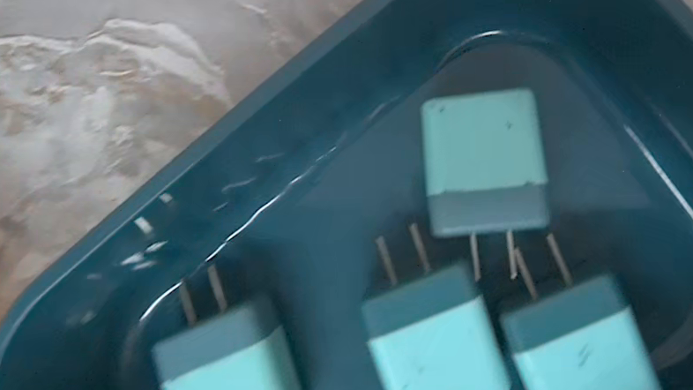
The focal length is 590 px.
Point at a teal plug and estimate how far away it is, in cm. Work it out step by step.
Location: (227, 368)
Opposite edges: (159, 379), (286, 342)
Span in pixels = √((286 - 159)² + (379 - 342)²) = 132 px
Real span ≈ 4.5 cm
Depth = focal length × real span / span in pixels = 590 × 4.5 / 132 = 20.1 cm
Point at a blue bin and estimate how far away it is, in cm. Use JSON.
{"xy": [692, 195], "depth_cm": 21.9}
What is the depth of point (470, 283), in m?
0.204
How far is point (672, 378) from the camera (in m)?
0.213
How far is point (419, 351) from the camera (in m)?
0.199
